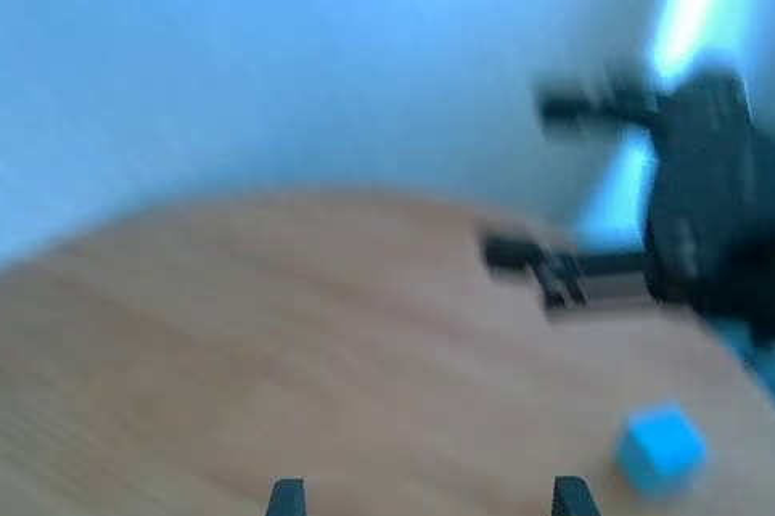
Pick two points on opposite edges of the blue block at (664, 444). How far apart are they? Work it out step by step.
True size ≈ 4.3 cm
Edges: (623, 473), (693, 426)
Size in the image = sqrt((693 - 623)^2 + (473 - 426)^2) = 84 px
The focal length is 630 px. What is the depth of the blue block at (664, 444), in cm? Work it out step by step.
Distance = focal length * true size / size in the image = 630 * 4.3 / 84 = 32.2 cm
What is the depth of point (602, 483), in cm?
33.6
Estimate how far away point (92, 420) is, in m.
0.370
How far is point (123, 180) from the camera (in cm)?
51.7
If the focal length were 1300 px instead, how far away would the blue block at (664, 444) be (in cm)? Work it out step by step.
Distance = focal length * true size / size in the image = 1300 * 4.3 / 84 = 66.5 cm
